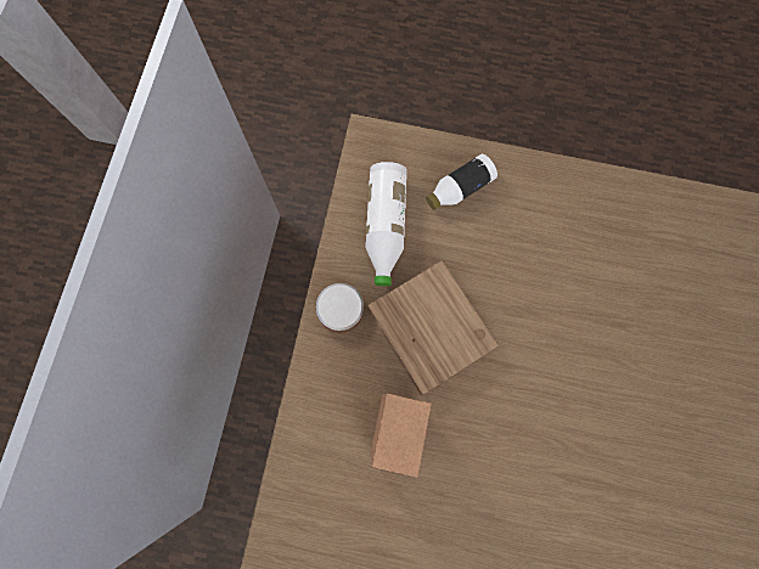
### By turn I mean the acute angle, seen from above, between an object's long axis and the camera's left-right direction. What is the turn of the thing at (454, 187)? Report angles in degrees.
34

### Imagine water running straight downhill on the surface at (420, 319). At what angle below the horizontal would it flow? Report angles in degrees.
0

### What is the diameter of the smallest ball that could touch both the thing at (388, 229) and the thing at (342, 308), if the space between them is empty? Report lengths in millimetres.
31

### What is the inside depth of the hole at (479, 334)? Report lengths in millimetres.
5

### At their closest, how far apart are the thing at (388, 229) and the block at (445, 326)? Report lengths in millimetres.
10

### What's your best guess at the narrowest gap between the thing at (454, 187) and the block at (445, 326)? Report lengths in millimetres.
101

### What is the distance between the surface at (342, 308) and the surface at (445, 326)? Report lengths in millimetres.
184

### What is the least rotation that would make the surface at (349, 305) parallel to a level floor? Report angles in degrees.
0

